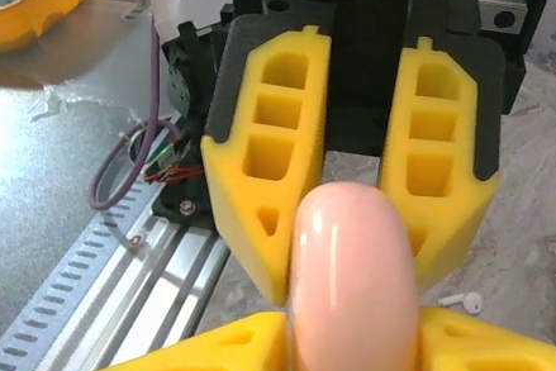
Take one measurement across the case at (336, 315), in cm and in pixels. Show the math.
Real size ≈ 2.1 cm
Opposite edges: (288, 315), (418, 315)
Size in pixels = 418 − 288 = 130 px
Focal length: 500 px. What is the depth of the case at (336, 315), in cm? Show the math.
Distance = focal length × real size / size in pixels = 500 × 2.1 / 130 = 8.1 cm
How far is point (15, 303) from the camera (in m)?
0.383
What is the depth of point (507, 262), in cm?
41.7
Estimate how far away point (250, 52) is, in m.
0.125
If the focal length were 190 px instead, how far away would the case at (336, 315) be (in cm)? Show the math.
Distance = focal length × real size / size in pixels = 190 × 2.1 / 130 = 3.1 cm
